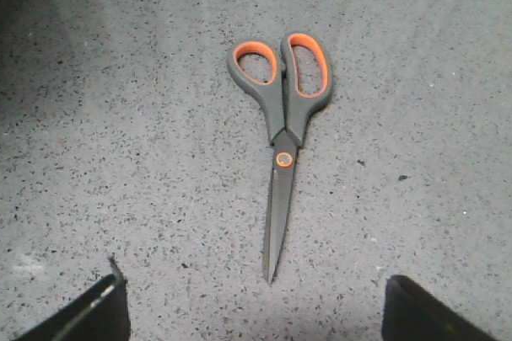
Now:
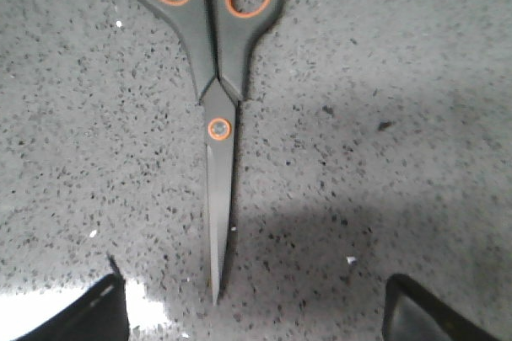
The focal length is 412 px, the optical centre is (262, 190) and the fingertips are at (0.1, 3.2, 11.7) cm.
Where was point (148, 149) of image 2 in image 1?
[228, 170]
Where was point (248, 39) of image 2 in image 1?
[308, 109]
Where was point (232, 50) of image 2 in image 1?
[297, 114]
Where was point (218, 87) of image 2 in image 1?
[285, 135]
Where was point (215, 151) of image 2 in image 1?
[279, 173]
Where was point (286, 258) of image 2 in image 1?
[327, 259]
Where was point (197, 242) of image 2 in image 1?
[258, 238]
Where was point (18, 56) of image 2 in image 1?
[147, 103]
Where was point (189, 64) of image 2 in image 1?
[265, 121]
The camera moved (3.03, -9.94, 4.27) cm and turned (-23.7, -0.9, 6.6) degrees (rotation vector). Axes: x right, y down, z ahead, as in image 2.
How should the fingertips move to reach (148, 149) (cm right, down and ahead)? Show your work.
In image 1: (228, 170)
Lens distortion: small
Corrected for the turn = (228, 170) rotated by (23.7, 0.9, -6.6) degrees = (218, -10)
Disparity in y = -10 - 149 = -159 px
Pixels from centre = -10 - 190 = -200 px
Depth = (focal length * move down - pixels from centre * move ahead) / disparity = (412 * (-9.94) - (-200) * 4.27) / (-159) = (-4095.28 - (-854)) / (-159) = -3241.28 / (-159) = 20.4 cm
Right of the camera = (x - centre x) * depth / focal length = (148 - 262) * 20.4 / 412 = -5.6 cm
Down from the camera = (y - centre y) * depth / focal length = (149 - 190) * 20.4 / 412 = -2.0 cm
From the fingertips = (right, down, depth) - fingertips = (-5.6, -2.0, 20.4) - (0.1, 3.2, 11.7) = (-5.7, -5.2, 8.7) cm
Between the fingers? no
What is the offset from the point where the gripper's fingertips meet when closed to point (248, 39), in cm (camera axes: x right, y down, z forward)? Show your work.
In image 1: (308, 109)
Lens distortion: small
Corrected for the turn = (308, 109) rotated by (23.7, 0.9, -6.6) degrees = (302, -103)
Disparity in y = -103 - 39 = -142 px
Pixels from centre = -103 - 190 = -293 px
Depth = (focal length * move down - pixels from centre * move ahead) / disparity = (412 * (-9.94) - (-293) * 4.27) / (-142) = (-4095.28 - (-1251.11)) / (-142) = -2844.17 / (-142) = 20.0 cm
Right of the camera = (x - centre x) * depth / focal length = (248 - 262) * 20.0 / 412 = -0.7 cm
Down from the camera = (y - centre y) * depth / focal length = (39 - 190) * 20.0 / 412 = -7.3 cm
From the fingertips = (right, down, depth) - fingertips = (-0.7, -7.3, 20.0) - (0.1, 3.2, 11.7) = (-0.8, -10.5, 8.3) cm
Between the fingers? no
